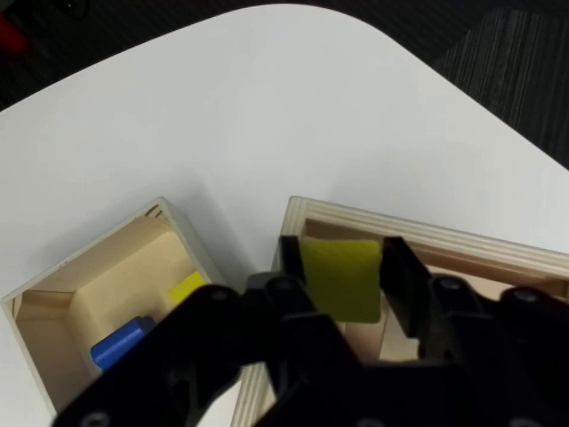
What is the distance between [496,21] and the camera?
1229 millimetres

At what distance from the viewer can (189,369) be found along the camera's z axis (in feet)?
0.312

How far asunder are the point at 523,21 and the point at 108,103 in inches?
48.81

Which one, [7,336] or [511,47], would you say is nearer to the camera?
[7,336]

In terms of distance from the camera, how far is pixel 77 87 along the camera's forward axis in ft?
1.275

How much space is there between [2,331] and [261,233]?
0.230m

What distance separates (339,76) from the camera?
37.5cm

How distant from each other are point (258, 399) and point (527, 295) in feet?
0.396

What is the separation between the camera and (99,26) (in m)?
1.294

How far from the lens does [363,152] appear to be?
361 millimetres

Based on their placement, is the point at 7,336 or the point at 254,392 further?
the point at 7,336

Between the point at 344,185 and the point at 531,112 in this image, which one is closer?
the point at 344,185

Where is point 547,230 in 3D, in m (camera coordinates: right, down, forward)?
(0.198, 0.013, 0.340)

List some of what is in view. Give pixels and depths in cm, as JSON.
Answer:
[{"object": "tray", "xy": [138, 267], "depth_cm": 34.3}, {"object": "wooden cube", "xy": [446, 238], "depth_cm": 20.0}, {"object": "yellow block", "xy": [342, 285], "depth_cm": 16.5}]

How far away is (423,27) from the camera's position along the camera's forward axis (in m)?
1.236

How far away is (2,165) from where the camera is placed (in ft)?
1.240

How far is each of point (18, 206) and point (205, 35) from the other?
226 mm

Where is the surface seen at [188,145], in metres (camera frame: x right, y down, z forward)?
(-0.083, -0.059, 0.371)
